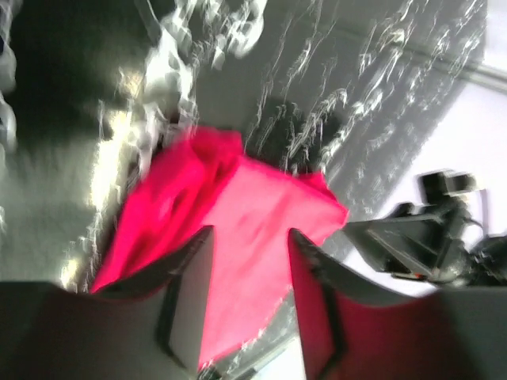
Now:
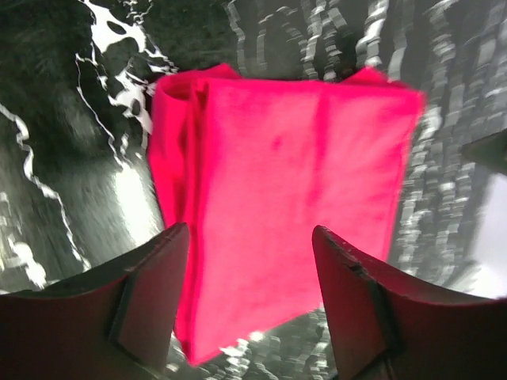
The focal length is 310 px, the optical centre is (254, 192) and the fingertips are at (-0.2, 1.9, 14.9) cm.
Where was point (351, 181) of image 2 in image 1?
[274, 263]
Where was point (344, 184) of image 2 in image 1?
[269, 263]
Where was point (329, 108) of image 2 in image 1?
[290, 202]
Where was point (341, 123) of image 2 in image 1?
[292, 216]
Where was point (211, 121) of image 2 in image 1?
[218, 191]
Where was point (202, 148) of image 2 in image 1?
[195, 211]
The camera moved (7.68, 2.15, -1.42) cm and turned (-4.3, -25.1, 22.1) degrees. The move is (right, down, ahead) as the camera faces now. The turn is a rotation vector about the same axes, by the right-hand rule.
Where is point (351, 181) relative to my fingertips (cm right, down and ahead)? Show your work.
Same point in image 1: (274, 263)
Lens distortion: small
With the camera's turn undone = (274, 263) rotated by (4.3, 25.1, -22.1) degrees = (446, 205)
Shift in x = 446 − 351 = 95 px
Pixels from centre = 446 − 254 = 192 px
Depth = (focal length × move right − pixels from centre × move ahead) ÷ shift = (310 × 7.68 − 192 × (-1.42)) ÷ 95 = (2380.8 − (-272.64)) ÷ 95 = 2653.44 ÷ 95 = 27.9 cm
Right of the camera = (x − centre x) × depth ÷ focal length = (351 − 254) × 27.9 ÷ 310 = 8.7 cm
Down from the camera = (y − centre y) × depth ÷ focal length = (181 − 192) × 27.9 ÷ 310 = -1.0 cm
Offset = (right, down, depth) − fingertips = (8.7, -1.0, 27.9) − (-0.2, 1.9, 14.9) = (8.9, -2.9, 13.0) cm
Is that point where the fingertips would close? no
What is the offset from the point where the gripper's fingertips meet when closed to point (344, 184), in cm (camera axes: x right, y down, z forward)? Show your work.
Same point in image 1: (269, 263)
Lens distortion: small
With the camera's turn undone = (269, 263) rotated by (4.3, 25.1, -22.1) degrees = (439, 207)
Shift in x = 439 − 344 = 95 px
Pixels from centre = 439 − 254 = 185 px
Depth = (focal length × move right − pixels from centre × move ahead) ÷ shift = (310 × 7.68 − 185 × (-1.42)) ÷ 95 = (2380.8 − (-262.7)) ÷ 95 = 2643.5 ÷ 95 = 27.8 cm
Right of the camera = (x − centre x) × depth ÷ focal length = (344 − 254) × 27.8 ÷ 310 = 8.1 cm
Down from the camera = (y − centre y) × depth ÷ focal length = (184 − 192) × 27.8 ÷ 310 = -0.7 cm
Offset = (right, down, depth) − fingertips = (8.1, -0.7, 27.8) − (-0.2, 1.9, 14.9) = (8.3, -2.6, 12.9) cm
Is that point where the fingertips would close? no
